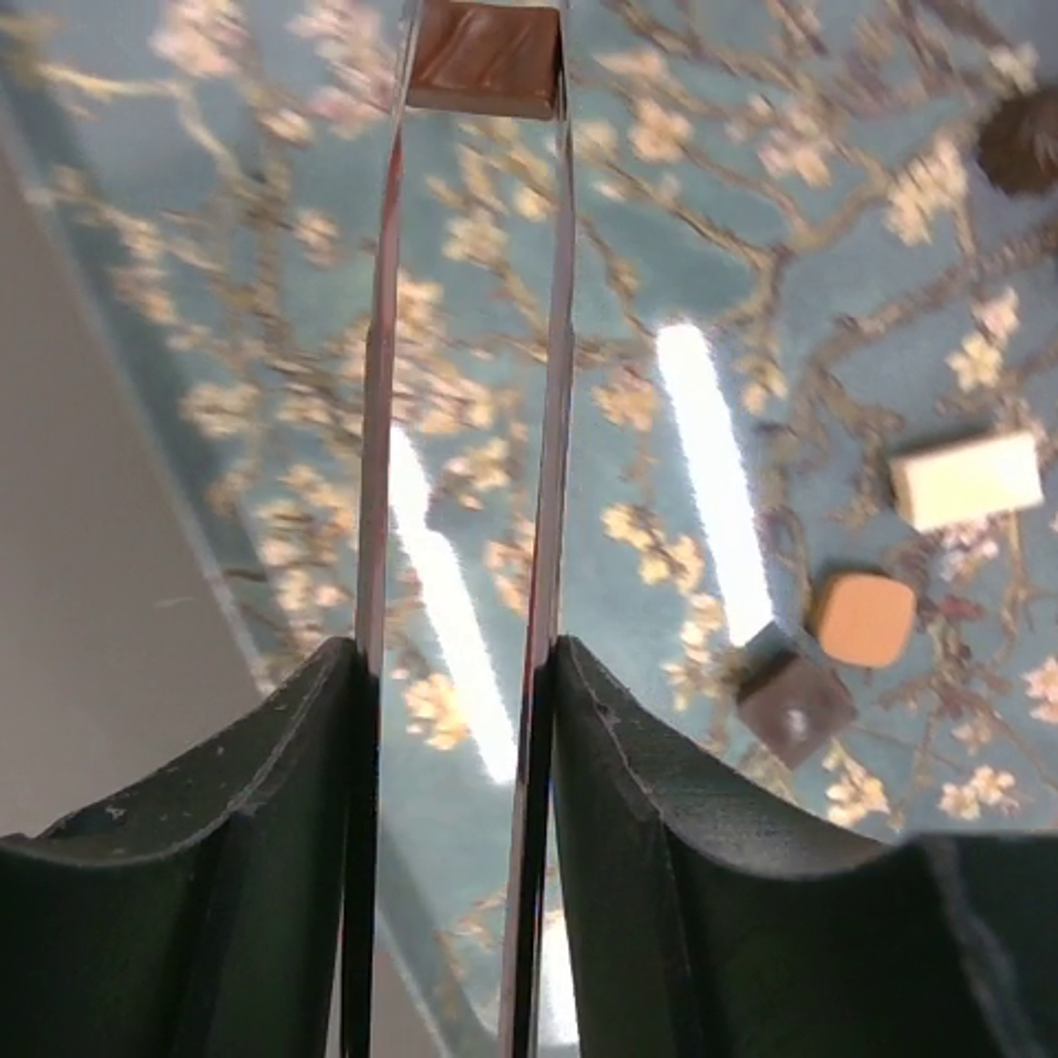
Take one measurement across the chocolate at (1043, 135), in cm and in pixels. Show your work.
Actual size ≈ 2.5 cm
Edges: (1030, 92), (1057, 180)
Apparent size = √((1057 − 1030)² + (180 − 92)²) = 92 px
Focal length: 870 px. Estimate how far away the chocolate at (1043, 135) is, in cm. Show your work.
Depth = focal length × actual size / apparent size = 870 × 2.5 / 92 = 23.6 cm
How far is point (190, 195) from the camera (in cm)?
24.5
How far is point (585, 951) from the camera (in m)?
0.102
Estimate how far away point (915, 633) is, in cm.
26.8
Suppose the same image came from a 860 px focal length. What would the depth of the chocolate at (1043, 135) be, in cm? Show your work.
Depth = focal length × actual size / apparent size = 860 × 2.5 / 92 = 23.4 cm
